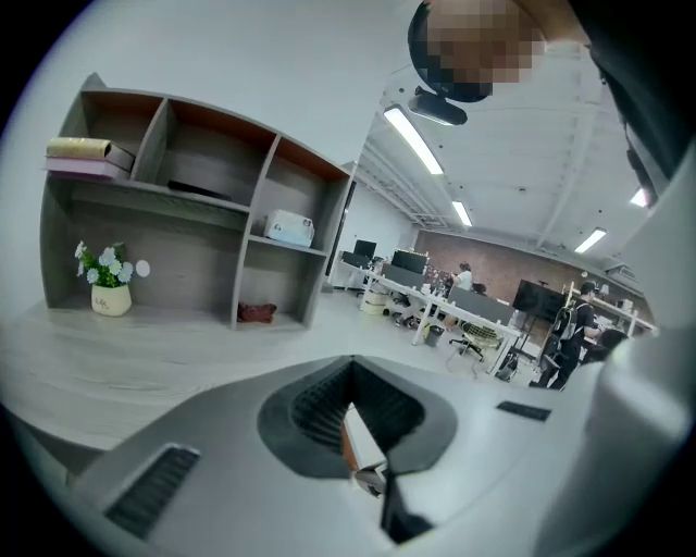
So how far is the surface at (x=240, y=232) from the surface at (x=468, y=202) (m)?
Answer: about 4.01 m
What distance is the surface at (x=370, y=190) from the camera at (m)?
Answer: about 3.59 m
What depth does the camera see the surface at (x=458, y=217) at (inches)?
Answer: about 141 in
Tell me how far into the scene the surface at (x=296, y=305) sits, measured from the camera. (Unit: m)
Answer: about 0.63 m
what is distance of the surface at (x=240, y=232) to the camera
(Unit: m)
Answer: about 0.43 m
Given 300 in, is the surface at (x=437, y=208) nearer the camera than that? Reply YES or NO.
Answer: YES
